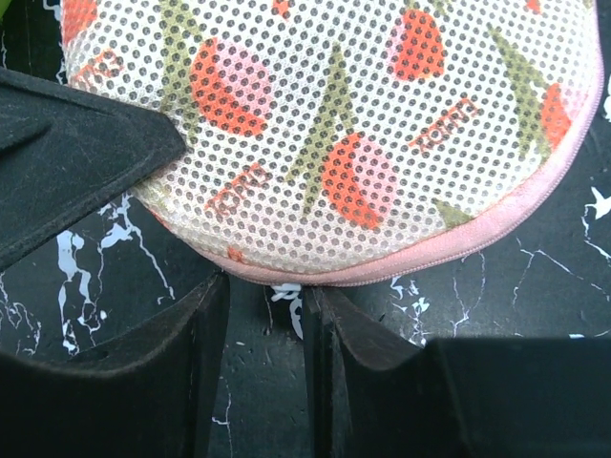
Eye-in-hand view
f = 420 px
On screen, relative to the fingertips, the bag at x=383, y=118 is higher.
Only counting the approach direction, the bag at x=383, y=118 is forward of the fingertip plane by 2.2cm.
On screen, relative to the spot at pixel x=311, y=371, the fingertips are higher.
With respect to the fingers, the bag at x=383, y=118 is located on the right.
